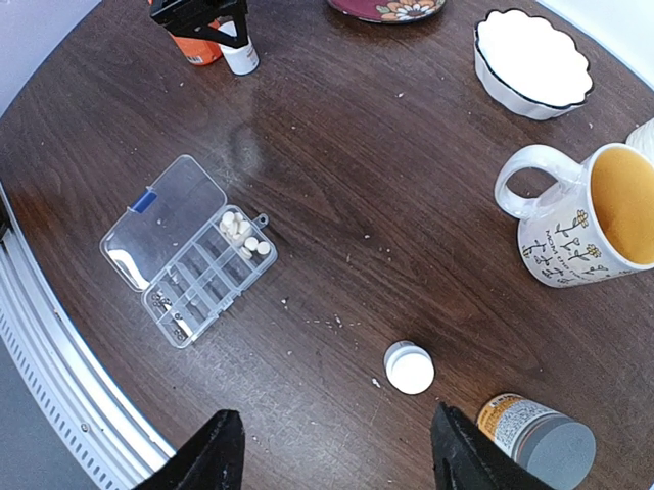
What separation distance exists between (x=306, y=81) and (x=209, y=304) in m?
0.244

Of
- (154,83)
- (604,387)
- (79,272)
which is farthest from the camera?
(154,83)

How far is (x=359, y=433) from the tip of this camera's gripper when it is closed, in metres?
0.202

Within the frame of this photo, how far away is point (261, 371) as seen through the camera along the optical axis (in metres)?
0.280

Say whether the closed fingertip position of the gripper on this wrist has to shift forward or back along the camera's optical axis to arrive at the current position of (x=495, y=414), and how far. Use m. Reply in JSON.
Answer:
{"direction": "forward", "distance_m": 0.133}

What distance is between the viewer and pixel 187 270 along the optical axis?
11.77 inches

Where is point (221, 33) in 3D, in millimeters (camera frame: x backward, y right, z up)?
(-265, -101, 190)

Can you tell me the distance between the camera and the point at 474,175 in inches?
11.84

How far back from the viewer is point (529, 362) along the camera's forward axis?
0.854 ft

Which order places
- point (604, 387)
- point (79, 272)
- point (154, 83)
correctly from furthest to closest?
point (154, 83) → point (79, 272) → point (604, 387)

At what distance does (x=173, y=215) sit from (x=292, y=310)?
0.152 meters

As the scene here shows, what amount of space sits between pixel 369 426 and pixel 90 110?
0.498 m

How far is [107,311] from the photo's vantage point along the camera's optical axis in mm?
304

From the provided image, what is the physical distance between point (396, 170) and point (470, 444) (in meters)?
0.265

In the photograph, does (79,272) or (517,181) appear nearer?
(517,181)

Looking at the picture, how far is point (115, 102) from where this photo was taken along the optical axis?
1.189ft

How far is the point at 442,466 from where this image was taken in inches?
3.36

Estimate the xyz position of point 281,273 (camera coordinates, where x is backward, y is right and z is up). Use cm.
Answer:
(-29.7, -4.4, -2.7)

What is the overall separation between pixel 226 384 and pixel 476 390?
0.218 metres

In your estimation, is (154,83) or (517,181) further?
(154,83)

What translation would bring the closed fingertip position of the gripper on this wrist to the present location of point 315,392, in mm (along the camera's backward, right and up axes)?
(-181, -16, -72)

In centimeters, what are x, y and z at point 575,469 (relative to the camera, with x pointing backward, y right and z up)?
(-14.3, 14.9, -13.9)

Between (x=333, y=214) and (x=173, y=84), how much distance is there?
259 millimetres

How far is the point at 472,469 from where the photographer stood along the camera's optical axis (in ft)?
0.217

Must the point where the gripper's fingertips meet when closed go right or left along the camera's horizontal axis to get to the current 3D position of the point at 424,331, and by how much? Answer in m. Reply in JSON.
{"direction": "right", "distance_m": 0.075}

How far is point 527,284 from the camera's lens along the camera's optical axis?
27.5cm
